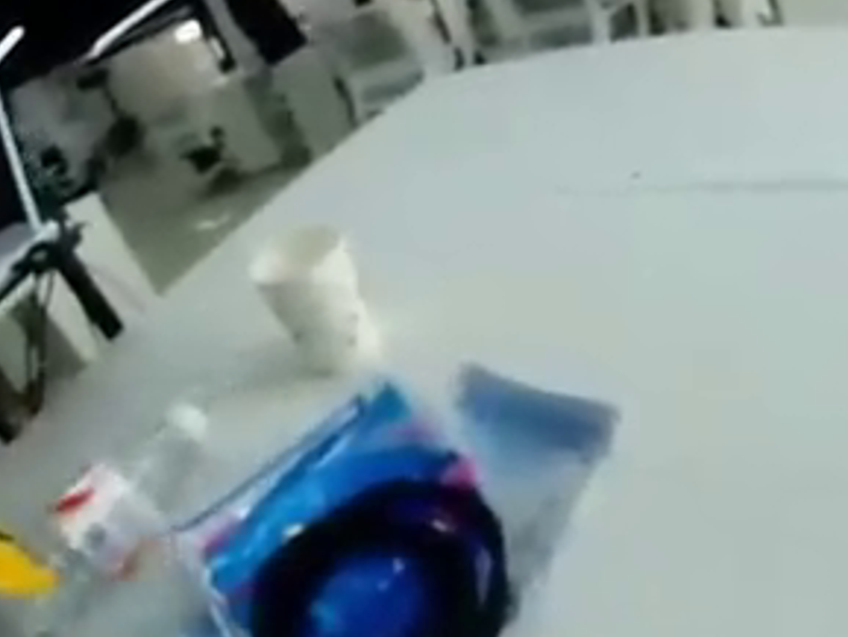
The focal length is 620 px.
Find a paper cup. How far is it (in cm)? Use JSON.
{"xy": [333, 324], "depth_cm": 39.0}
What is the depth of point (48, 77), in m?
4.051
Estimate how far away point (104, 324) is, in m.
0.775
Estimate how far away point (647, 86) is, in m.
0.632
